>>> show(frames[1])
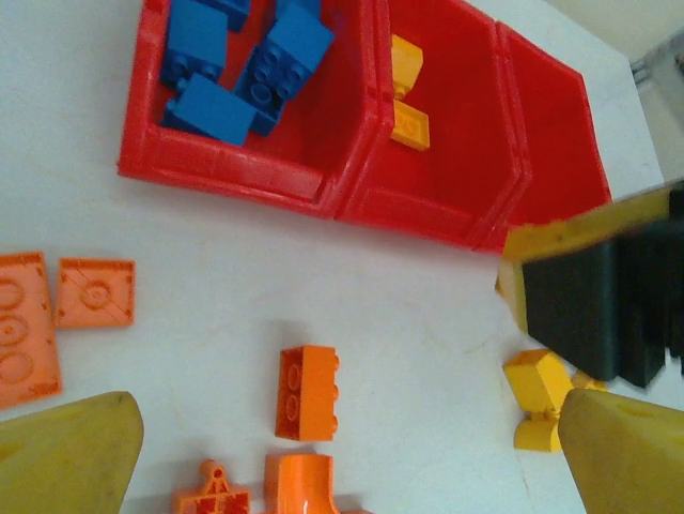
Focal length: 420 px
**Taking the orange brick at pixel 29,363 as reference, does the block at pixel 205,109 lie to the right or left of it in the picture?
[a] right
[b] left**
a

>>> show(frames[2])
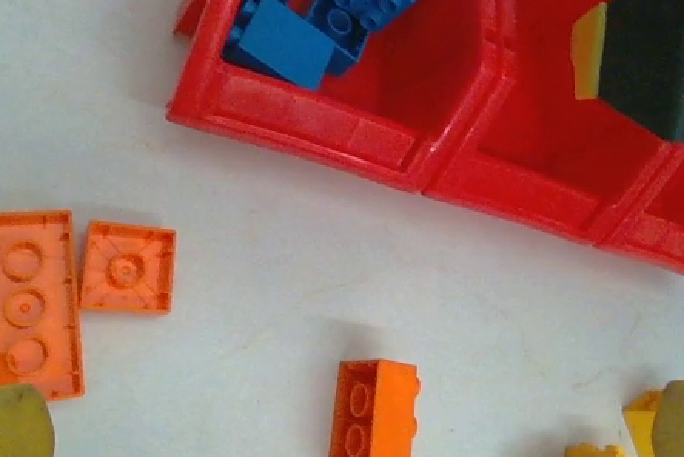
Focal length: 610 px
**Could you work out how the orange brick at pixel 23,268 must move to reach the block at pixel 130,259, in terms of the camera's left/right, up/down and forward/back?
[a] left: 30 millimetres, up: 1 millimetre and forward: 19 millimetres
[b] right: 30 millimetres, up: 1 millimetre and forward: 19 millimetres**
b

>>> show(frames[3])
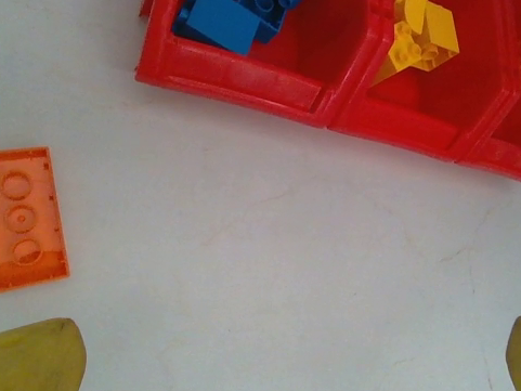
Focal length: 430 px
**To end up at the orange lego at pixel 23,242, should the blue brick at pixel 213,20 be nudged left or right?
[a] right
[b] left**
b

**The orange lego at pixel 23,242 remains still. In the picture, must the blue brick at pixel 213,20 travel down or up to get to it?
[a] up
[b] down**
b

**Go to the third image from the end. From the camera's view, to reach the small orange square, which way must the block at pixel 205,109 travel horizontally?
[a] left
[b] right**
a

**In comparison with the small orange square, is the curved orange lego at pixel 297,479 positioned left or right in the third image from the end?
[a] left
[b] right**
b

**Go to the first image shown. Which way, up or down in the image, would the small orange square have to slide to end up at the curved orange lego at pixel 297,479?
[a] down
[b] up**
a

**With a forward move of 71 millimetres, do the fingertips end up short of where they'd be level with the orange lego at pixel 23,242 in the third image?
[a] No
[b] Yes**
b

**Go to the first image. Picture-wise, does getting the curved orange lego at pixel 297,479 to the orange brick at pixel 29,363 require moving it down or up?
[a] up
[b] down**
a

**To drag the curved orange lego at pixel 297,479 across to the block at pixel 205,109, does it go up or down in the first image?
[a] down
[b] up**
b

